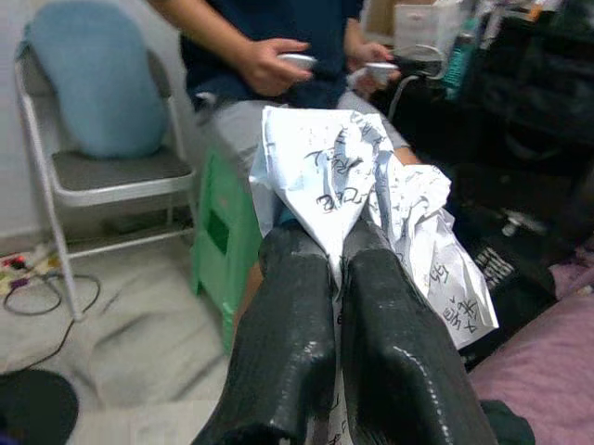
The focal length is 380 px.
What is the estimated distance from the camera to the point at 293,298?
6.1cm

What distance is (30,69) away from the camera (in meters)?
1.016

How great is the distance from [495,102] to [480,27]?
0.994ft

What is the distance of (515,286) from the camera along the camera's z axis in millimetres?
917

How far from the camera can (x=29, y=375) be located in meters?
0.886

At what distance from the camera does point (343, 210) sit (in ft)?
0.280

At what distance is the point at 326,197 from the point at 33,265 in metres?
1.415

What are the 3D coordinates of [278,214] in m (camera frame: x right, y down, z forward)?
(-0.005, -0.001, 0.094)

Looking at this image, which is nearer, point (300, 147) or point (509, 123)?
point (300, 147)

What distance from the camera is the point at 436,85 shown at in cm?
114.7

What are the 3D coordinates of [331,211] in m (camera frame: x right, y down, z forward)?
(0.008, -0.002, 0.084)

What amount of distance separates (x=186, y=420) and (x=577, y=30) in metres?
1.246

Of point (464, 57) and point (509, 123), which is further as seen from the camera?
point (464, 57)

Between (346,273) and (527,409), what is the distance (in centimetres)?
51.7

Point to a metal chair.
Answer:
(102, 176)

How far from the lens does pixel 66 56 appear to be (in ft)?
3.359

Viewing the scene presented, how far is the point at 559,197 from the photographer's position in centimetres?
88.9

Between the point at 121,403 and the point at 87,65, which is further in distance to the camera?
the point at 87,65
